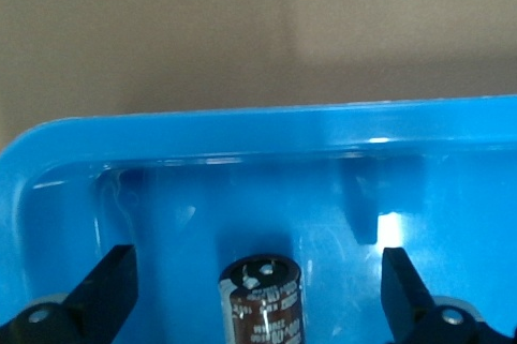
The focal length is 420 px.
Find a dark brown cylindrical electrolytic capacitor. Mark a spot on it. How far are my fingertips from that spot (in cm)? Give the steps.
Where the fingertips would meet: pixel (259, 269), depth ≈ 16.4 cm
Dark brown cylindrical electrolytic capacitor: pixel (259, 285), depth ≈ 14.4 cm
Forward = object depth − fingertip depth = 14.4 − 16.4 = -2.0 cm
Right of the fingertips ≈ 0.1 cm
Down from the fingertips ≈ -0.2 cm
Straight-line distance = √(forward² + right² + down²) = √((-2.0)² + 0.1² + (-0.2)²) = 2.0 cm
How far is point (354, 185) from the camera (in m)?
0.160
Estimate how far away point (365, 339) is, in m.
0.171
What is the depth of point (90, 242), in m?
0.163
